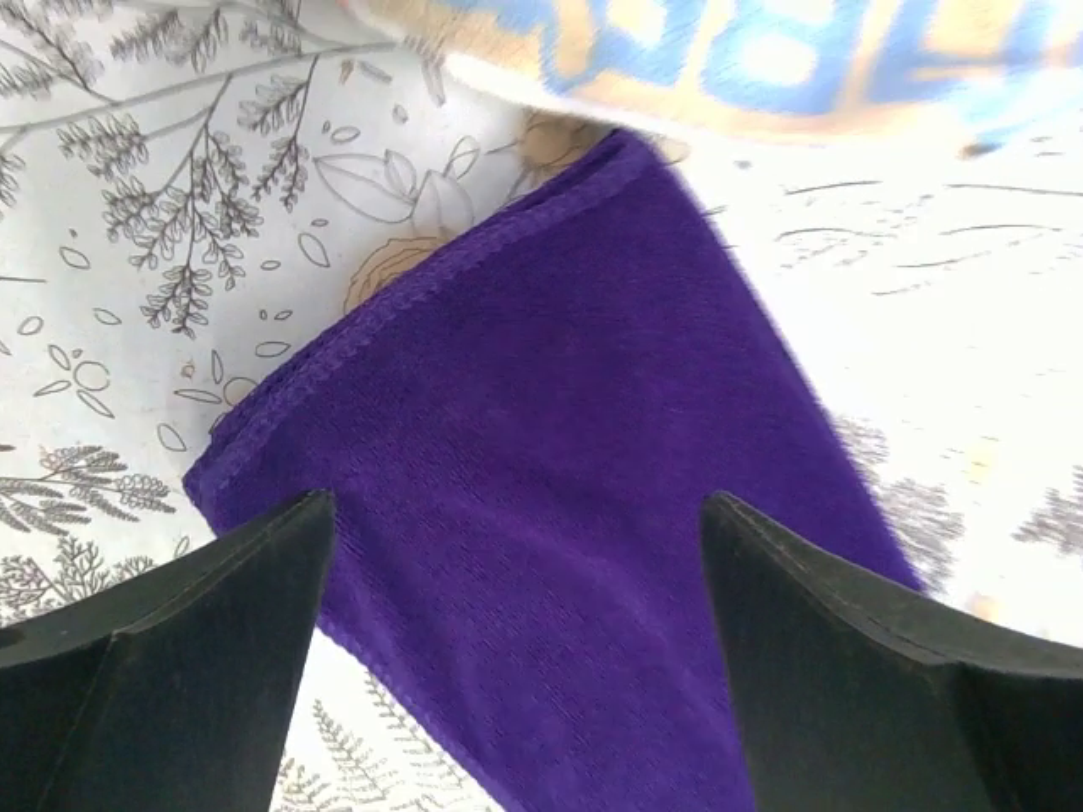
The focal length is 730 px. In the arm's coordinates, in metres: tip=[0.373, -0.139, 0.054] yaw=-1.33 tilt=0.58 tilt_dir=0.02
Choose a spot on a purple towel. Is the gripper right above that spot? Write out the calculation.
Purple towel: pixel (557, 388)
Going straight down, the gripper lands at: (490, 427)
Offset right in the picture ≈ 0.019 m
Offset up in the picture ≈ 0.010 m
Picture right, in the arm's axes = (cos(yaw), sin(yaw)) = (cos(-1.33), sin(-1.33)) = (0.238, -0.971)
Picture up, in the arm's axes = (-sin(yaw), cos(yaw)) = (0.971, 0.238)
Move = offset right × picture right + offset up × picture up = 0.019 × (0.238, -0.971) + 0.010 × (0.971, 0.238) = (0.014, -0.016) m
Target = tip + move = (0.373, -0.139) + (0.014, -0.016) = (0.387, -0.155) m
Distance to move = √(0.014² + (-0.016)²) = 0.021 m
Lined up (within 0.02 m)? 0.021 ≥ 0.02, so no
